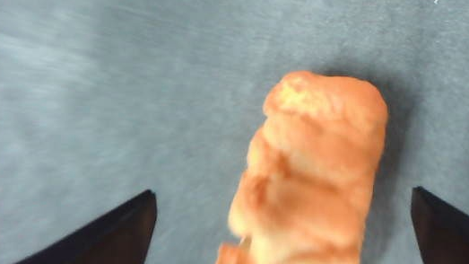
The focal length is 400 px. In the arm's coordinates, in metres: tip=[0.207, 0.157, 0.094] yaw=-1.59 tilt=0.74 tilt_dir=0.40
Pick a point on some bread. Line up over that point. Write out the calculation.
Bread: at (299, 209)
Spot straight below the gripper: (319, 208)
Offset right in the picture ~ -0.008 m
Offset up in the picture ~ 0.000 m
Picture right, in the arm's axes = (cos(yaw), sin(yaw)) = (cos(-1.59), sin(-1.59)) = (-0.019, -1.000)
Picture up, in the arm's axes = (-sin(yaw), cos(yaw)) = (1.000, -0.019)
Move = offset right * picture right + offset up * picture up = -0.008 * (-0.019, -1.000) + 0.000 * (1.000, -0.019) = (0.000, 0.008) m
Target = tip + move = (0.207, 0.157) + (0.000, 0.008) = (0.207, 0.165) m
Distance to move = sqrt(0.000**2 + 0.008**2) = 0.008 m
Already lined up (within 0.02 m)? 0.008 < 0.02, so yes
